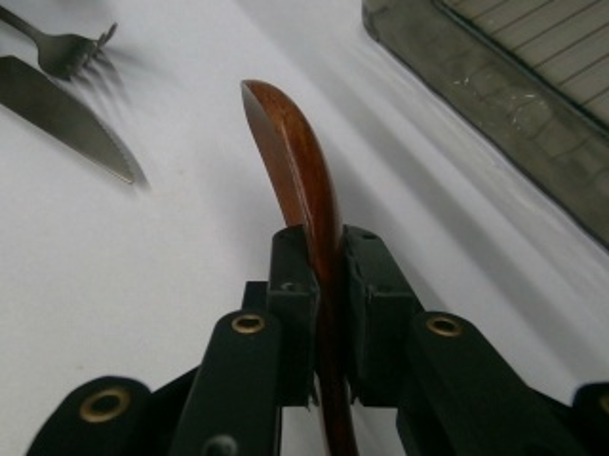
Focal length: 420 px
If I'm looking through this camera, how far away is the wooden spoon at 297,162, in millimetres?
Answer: The wooden spoon at 297,162 sits about 88 mm away.
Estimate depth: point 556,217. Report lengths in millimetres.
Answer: Maybe 124 mm.
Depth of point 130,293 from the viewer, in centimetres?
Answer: The depth is 12.5 cm.
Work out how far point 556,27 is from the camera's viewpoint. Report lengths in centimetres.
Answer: Close to 15.5 cm.
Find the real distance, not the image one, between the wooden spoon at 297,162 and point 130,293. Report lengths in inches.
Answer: That's roughly 2.9 in.
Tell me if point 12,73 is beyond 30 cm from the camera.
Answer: Nope.
